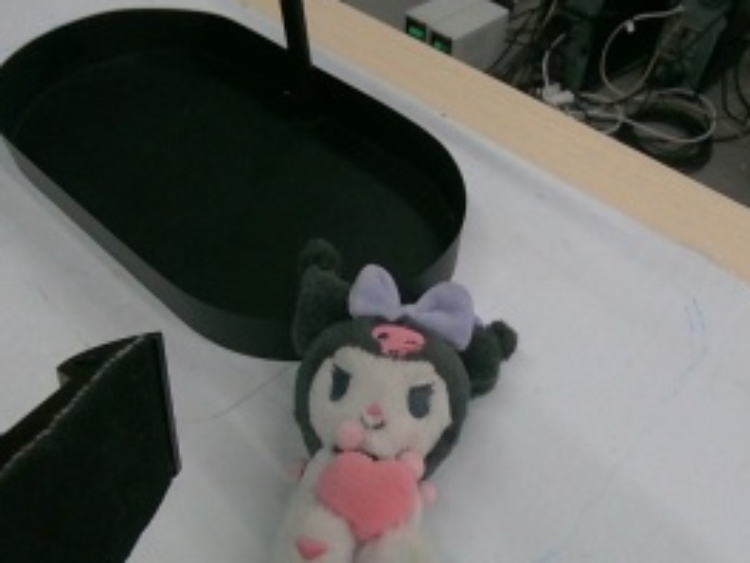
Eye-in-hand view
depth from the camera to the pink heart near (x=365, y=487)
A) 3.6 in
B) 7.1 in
B
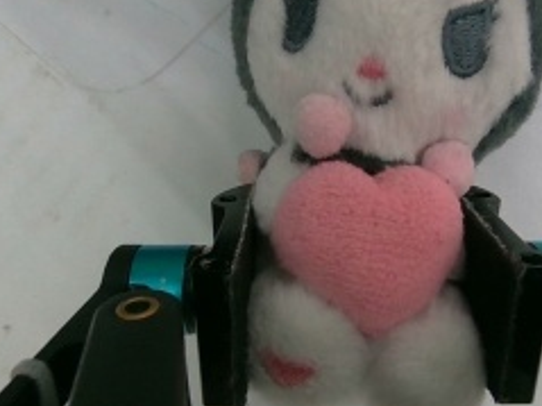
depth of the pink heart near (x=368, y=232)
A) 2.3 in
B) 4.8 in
A
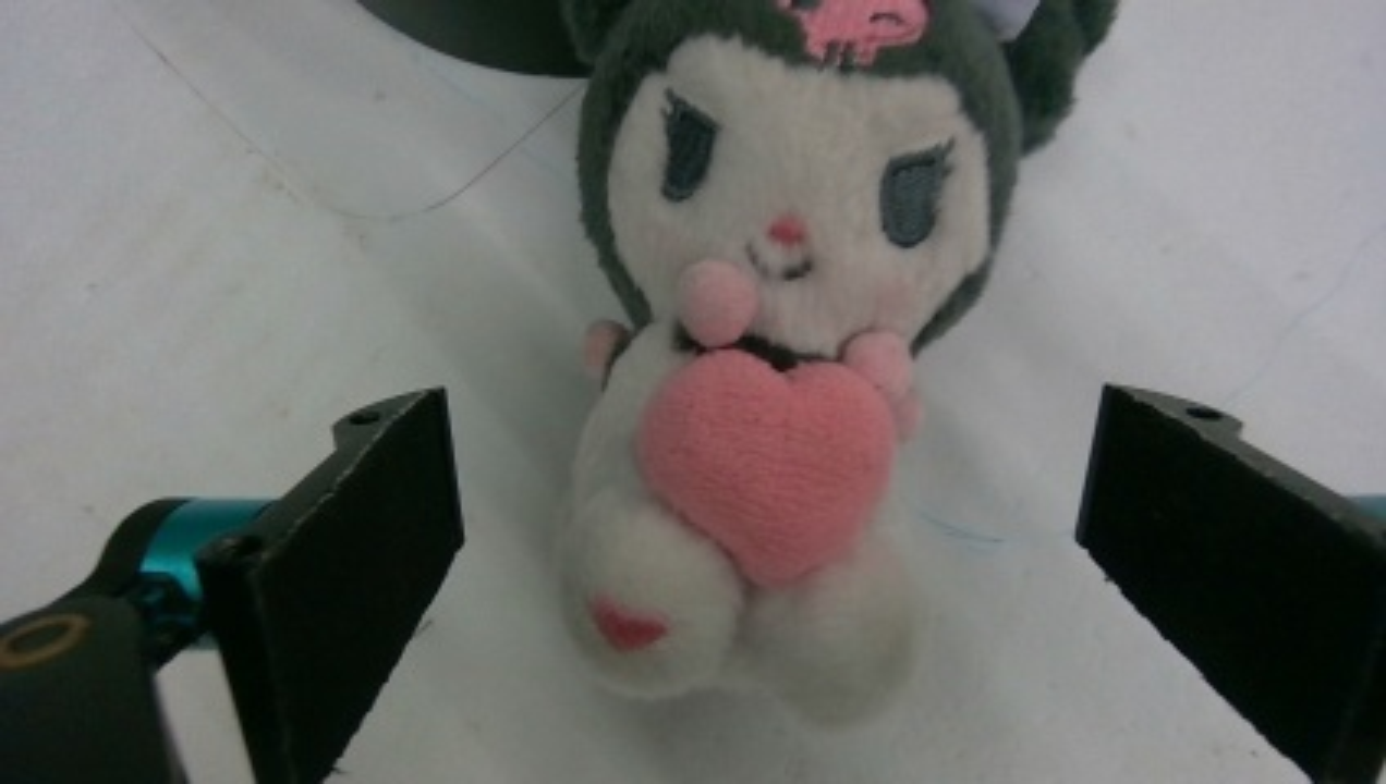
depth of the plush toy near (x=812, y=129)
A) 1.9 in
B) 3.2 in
B
